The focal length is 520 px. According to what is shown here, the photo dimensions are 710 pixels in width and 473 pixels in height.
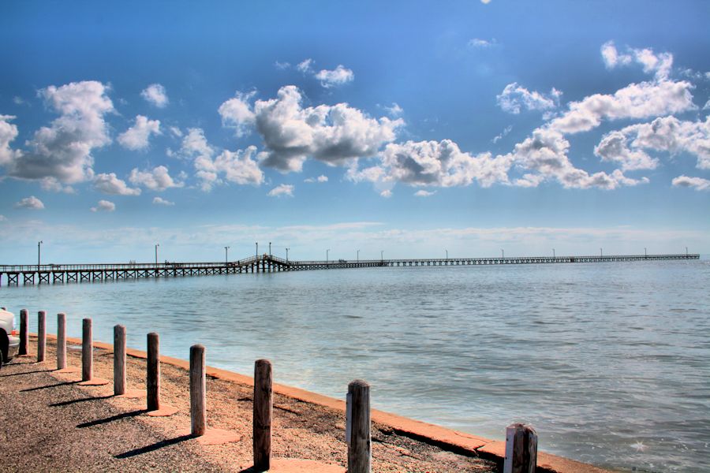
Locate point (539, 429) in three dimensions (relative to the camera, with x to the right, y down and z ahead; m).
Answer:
(2.83, 2.96, 8.01)

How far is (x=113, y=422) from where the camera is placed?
20.6 feet

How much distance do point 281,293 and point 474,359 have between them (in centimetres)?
3443

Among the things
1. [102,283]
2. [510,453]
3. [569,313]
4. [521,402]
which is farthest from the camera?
[102,283]

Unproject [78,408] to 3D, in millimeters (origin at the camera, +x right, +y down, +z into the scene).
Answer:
(-3683, 2296, 6941)

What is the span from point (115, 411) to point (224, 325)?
658 inches

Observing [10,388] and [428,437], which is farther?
[10,388]

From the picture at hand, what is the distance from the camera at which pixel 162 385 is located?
8922 millimetres

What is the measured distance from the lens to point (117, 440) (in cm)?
563

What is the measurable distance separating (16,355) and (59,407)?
520 centimetres

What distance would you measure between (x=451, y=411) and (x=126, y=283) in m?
73.0

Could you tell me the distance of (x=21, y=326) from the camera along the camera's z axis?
1146 cm

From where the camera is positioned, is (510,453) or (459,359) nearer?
(510,453)

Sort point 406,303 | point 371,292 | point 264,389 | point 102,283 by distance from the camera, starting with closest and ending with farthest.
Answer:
point 264,389, point 406,303, point 371,292, point 102,283

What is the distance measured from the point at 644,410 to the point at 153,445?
26.3ft

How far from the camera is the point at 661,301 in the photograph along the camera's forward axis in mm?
32125

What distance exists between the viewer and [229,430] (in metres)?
6.24

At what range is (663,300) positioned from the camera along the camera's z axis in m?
32.7

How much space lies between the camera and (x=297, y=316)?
88.2 ft

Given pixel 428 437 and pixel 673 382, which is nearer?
pixel 428 437

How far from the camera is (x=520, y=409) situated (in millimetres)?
9125

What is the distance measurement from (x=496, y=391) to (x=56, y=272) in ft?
266

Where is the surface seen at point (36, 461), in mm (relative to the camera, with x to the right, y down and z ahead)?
(-3063, 2168, 5016)
